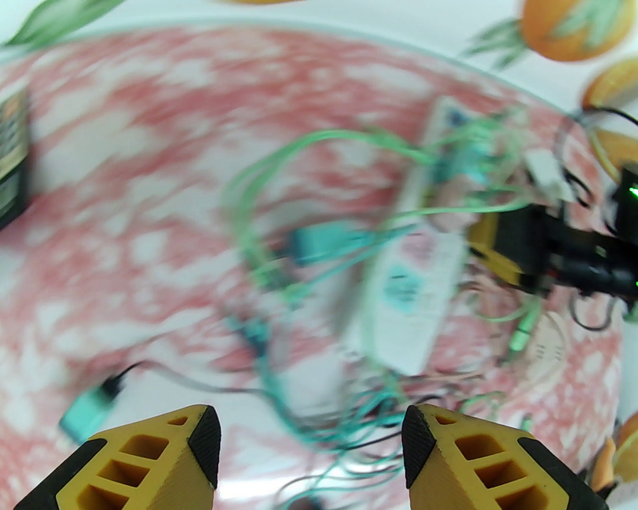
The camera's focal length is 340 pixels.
camera depth of the spot at [324, 167]: 0.30 m
estimated depth of the spot at [268, 196]: 0.28 m
viewer distance to the spot at [107, 373]: 0.22 m
depth reading for the spot at [393, 219]: 0.28 m
further back: the spot at [496, 431] or the spot at [78, 347]: the spot at [78, 347]
the spot at [61, 411] depth value: 0.20 m
estimated 3D distance, the spot at [324, 167] to the spot at [496, 431]: 0.27 m
